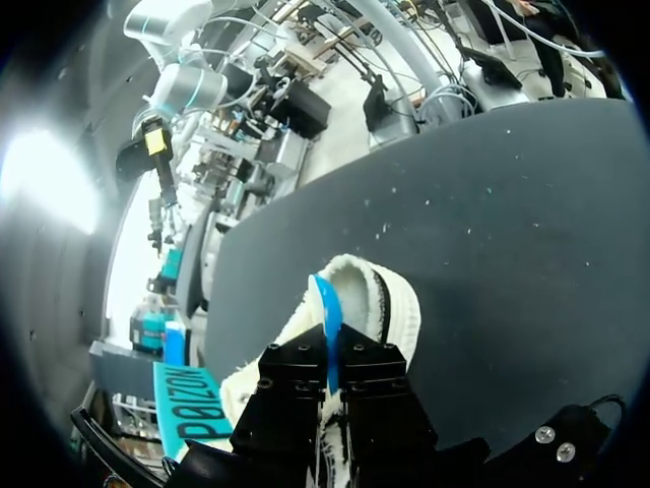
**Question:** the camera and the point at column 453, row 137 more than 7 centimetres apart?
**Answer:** Yes.

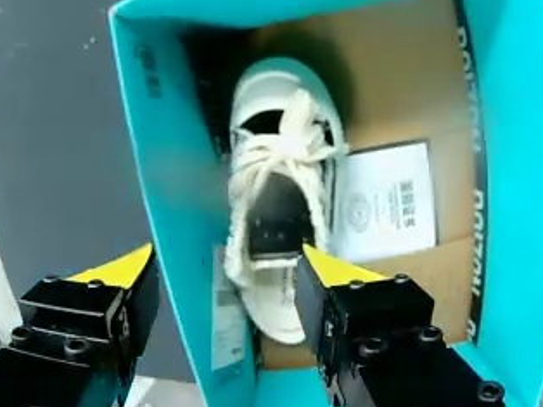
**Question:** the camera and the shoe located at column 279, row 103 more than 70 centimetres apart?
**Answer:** No.

